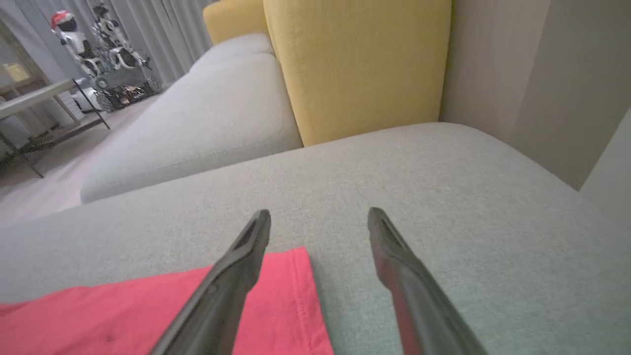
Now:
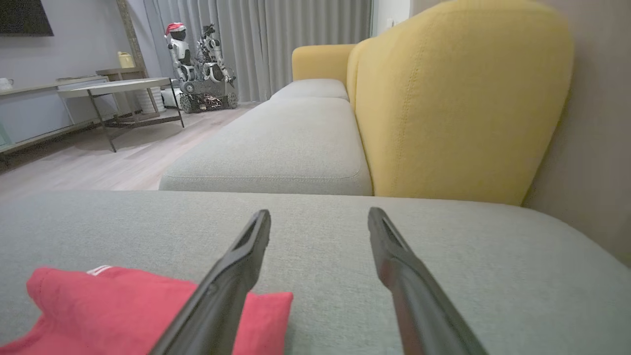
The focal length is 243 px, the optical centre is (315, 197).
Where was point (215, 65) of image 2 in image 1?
[122, 50]
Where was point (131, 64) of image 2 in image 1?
[24, 74]
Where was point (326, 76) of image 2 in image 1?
[247, 31]
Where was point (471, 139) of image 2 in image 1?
[368, 66]
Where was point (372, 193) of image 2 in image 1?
[301, 144]
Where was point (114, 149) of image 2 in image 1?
[40, 174]
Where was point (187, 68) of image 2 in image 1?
[92, 61]
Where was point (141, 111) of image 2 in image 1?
[58, 125]
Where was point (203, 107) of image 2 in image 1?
[125, 101]
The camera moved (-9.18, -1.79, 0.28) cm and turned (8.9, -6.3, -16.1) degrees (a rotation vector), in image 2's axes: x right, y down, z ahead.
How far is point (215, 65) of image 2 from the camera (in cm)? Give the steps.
Match in image 1: (122, 50)
Lens distortion: too large to triangulate
Depth by eye ~ 306.8 cm
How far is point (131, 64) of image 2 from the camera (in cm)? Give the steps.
Match in image 1: (24, 74)
Lens distortion: too large to triangulate
Depth by eye ~ 258.5 cm
